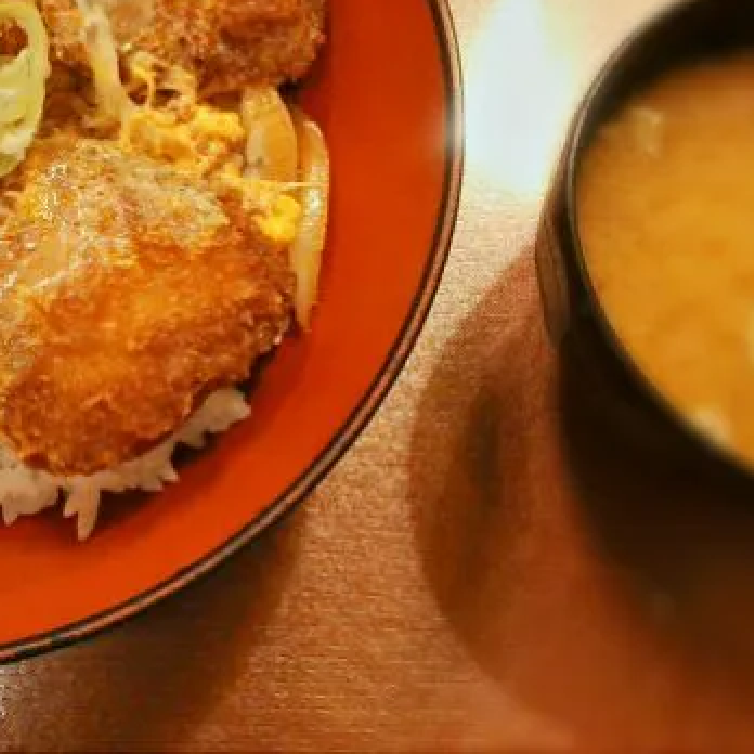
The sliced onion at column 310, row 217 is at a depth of 12.6 inches.
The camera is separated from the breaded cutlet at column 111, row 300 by 11.8 inches.
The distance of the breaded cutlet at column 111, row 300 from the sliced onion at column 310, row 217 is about 1.6 inches.
